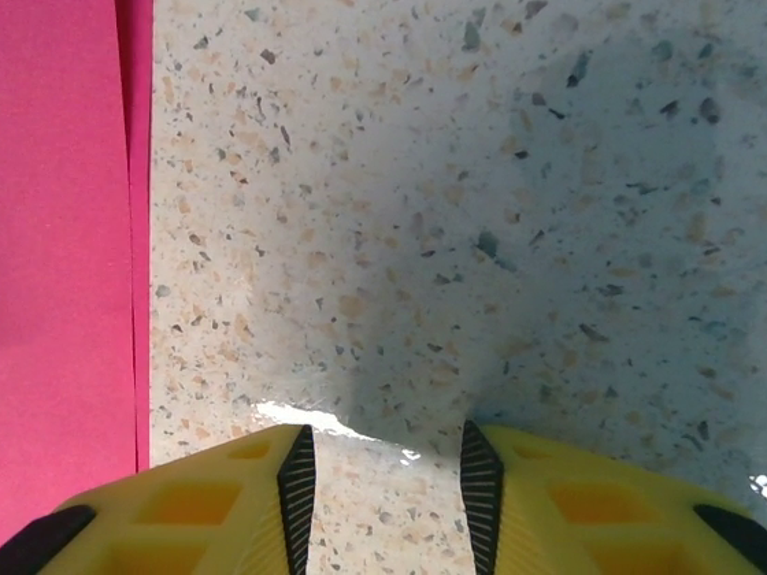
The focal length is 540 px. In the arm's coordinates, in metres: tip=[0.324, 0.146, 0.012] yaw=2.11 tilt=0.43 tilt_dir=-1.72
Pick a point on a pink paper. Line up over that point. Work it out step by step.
Pink paper: at (37, 295)
Where the gripper would land: (399, 435)
Offset right in the image ≈ -0.088 m
Offset up in the image ≈ 0.019 m
Image right, in the arm's axes = (cos(yaw), sin(yaw)) = (cos(2.11), sin(2.11)) = (-0.513, 0.858)
Image up, in the arm's axes = (-sin(yaw), cos(yaw)) = (-0.858, -0.513)
Move = offset right × image right + offset up × image up = -0.088 × (-0.513, 0.858) + 0.019 × (-0.858, -0.513) = (0.029, -0.085) m
Goal = tip + move = (0.324, 0.146) + (0.029, -0.085) = (0.353, 0.061) m
Distance to move = √(0.029² + (-0.085)²) = 0.090 m
Lined up before moving (within 0.02 m)? 0.090 ≥ 0.02, so no
